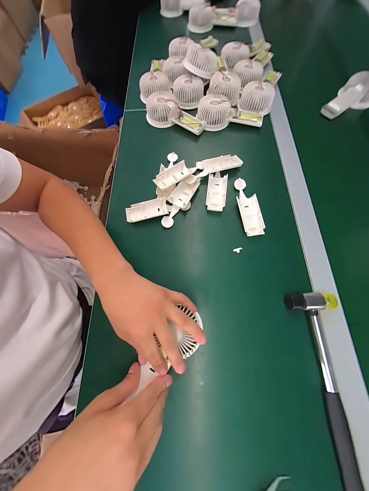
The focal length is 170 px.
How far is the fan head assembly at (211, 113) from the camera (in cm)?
42.1
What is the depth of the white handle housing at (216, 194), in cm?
36.4
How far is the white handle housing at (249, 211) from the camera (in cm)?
35.0
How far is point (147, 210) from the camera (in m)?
0.34
